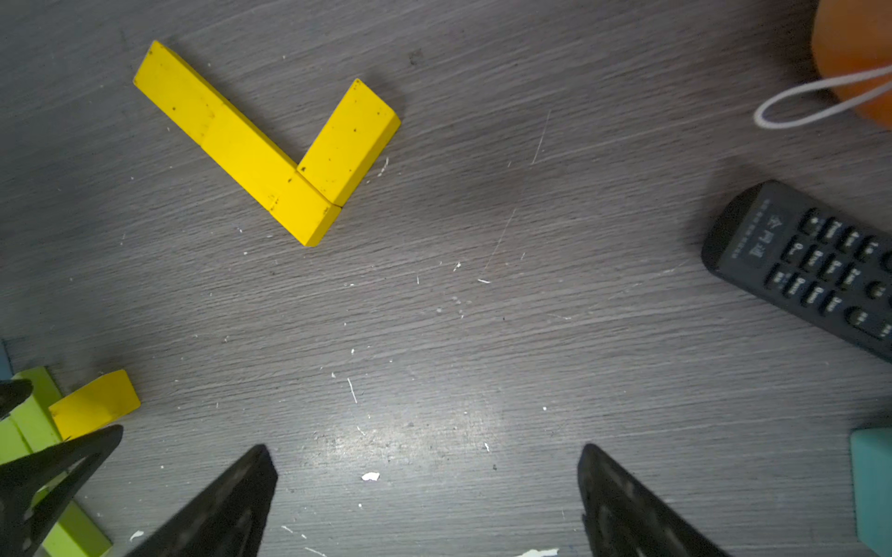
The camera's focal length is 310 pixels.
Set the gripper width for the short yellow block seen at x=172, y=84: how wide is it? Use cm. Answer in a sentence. A grasp on the short yellow block seen at x=172, y=84 requires a jaw opening of about 3.2 centimeters.
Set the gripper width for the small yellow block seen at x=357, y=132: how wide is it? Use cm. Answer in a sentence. A grasp on the small yellow block seen at x=357, y=132 requires a jaw opening of about 3.4 centimeters.
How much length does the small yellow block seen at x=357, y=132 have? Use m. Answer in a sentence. Along its longest axis, the small yellow block seen at x=357, y=132 measures 0.059 meters.
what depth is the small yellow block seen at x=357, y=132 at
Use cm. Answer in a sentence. Along the camera's viewing axis, the small yellow block seen at x=357, y=132 is 17.7 centimeters out.
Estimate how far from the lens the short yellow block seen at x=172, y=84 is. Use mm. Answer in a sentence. The range from the camera to the short yellow block seen at x=172, y=84 is 196 millimeters.
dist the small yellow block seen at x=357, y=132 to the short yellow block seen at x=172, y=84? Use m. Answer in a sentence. The distance of the small yellow block seen at x=357, y=132 from the short yellow block seen at x=172, y=84 is about 0.128 meters.
